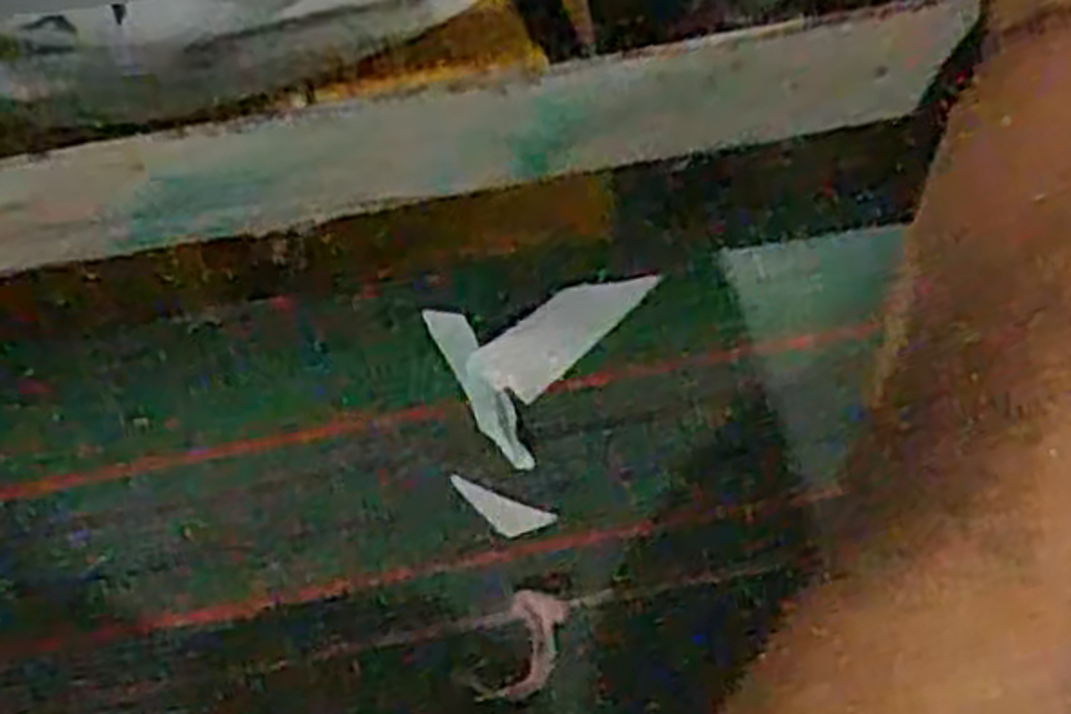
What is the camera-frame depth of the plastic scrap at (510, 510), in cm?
30.3
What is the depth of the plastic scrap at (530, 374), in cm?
33.1
